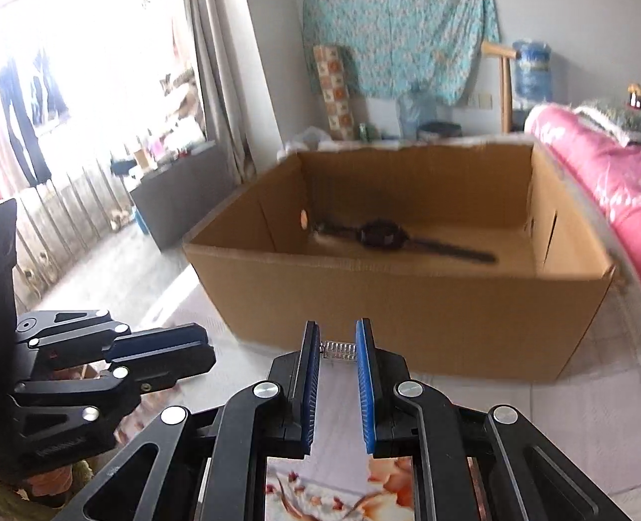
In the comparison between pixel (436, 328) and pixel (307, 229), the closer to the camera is pixel (436, 328).
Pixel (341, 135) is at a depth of 2.000m.
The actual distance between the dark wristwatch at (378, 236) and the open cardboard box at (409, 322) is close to 0.189m.
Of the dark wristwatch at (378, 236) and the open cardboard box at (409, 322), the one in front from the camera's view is the open cardboard box.
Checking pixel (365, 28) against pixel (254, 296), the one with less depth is pixel (254, 296).
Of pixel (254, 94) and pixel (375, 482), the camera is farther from pixel (254, 94).
